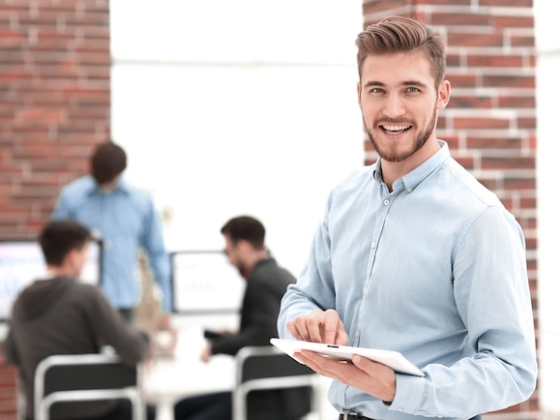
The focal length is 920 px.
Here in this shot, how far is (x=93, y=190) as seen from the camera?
4602 mm

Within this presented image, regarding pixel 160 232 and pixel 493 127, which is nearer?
pixel 493 127

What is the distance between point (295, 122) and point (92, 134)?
7.01ft

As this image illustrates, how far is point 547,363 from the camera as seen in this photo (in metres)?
5.71

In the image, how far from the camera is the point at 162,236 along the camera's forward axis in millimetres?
4735

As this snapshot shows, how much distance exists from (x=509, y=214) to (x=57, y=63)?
4.08 metres

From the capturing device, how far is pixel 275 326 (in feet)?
12.4

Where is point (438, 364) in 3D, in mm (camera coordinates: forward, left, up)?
(1542, -266, -259)

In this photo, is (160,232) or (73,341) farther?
(160,232)

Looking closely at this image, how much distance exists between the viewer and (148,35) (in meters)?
6.61

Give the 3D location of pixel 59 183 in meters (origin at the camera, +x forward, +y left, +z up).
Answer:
(5.28, 1.27, 0.15)

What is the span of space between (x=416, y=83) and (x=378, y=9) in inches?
57.8

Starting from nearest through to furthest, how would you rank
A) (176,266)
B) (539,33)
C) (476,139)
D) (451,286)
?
(451,286)
(476,139)
(176,266)
(539,33)

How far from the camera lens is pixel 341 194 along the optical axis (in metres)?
1.86

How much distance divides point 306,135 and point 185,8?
132 centimetres

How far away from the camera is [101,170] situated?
177 inches

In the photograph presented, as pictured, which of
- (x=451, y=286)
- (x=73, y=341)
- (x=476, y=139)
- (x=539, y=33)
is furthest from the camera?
(x=539, y=33)

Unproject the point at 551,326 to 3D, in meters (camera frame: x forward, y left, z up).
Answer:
(5.86, -1.73, -0.74)

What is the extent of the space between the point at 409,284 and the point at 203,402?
111 inches

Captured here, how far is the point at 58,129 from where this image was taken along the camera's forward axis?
17.2 feet

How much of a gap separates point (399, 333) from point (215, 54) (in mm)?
5376

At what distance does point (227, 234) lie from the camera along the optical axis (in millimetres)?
3990

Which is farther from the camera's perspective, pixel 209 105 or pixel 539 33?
pixel 209 105
